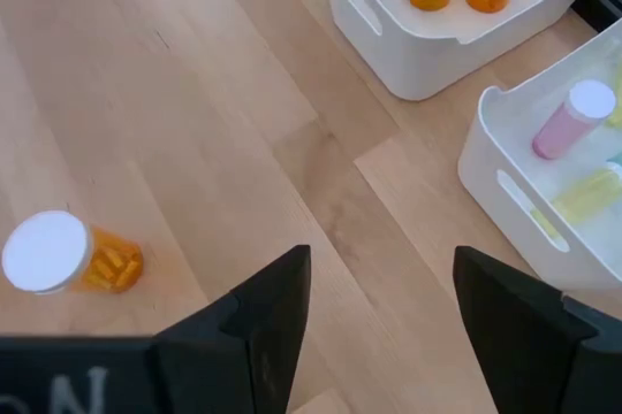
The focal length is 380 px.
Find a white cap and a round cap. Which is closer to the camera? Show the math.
White cap: at (47, 252), depth ≈ 20.3 cm
Round cap: at (592, 99), depth ≈ 23.1 cm
Compare the depths: 20.3 < 23.1
Closer to the camera: white cap
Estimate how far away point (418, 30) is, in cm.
32.7
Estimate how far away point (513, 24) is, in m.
0.27
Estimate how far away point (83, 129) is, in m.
0.31
